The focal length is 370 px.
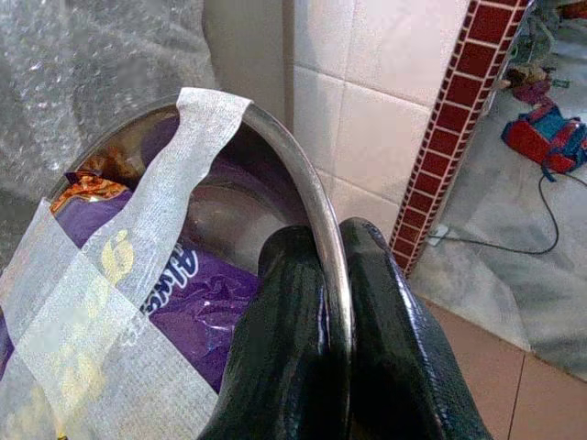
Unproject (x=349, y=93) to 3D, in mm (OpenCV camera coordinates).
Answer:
(111, -235, 726)

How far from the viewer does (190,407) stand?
8.5cm

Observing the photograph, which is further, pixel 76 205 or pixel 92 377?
pixel 76 205

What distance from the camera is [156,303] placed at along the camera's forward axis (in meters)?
0.10

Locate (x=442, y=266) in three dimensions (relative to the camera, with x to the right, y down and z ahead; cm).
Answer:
(39.0, 13.7, 97.0)

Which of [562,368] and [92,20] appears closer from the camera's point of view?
[92,20]

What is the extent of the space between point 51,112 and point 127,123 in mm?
153

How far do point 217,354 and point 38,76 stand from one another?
246 millimetres

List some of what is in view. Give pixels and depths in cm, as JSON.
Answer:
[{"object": "steel bowl", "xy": [303, 175], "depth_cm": 8.7}]

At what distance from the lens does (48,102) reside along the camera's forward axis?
252 mm

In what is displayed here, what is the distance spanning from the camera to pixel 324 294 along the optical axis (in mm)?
69

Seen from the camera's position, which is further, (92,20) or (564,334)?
(564,334)

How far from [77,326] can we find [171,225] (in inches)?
1.60

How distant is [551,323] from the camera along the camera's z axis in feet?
2.84

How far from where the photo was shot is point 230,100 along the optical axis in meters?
0.11

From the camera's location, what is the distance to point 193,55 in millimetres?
384

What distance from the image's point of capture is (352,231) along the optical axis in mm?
86

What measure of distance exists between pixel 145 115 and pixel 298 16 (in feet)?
2.13
